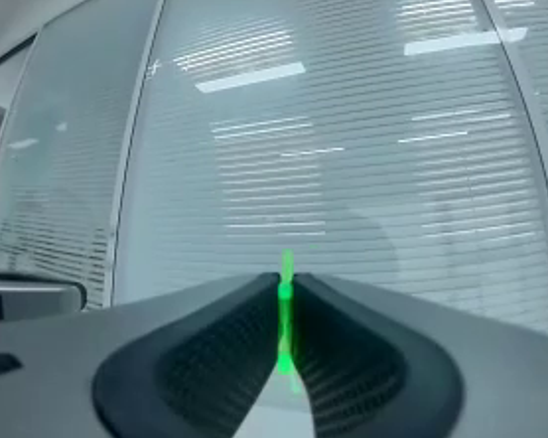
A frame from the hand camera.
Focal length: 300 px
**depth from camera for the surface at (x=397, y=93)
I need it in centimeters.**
That's 61.8 centimeters.

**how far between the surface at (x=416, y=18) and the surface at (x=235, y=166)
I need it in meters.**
About 0.622 meters apart.

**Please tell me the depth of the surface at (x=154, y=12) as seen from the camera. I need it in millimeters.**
I'd say 919 millimeters.

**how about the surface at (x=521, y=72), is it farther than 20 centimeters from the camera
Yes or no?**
yes

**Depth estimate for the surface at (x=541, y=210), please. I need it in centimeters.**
49.3 centimeters or so.

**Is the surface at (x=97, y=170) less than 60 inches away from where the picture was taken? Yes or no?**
yes

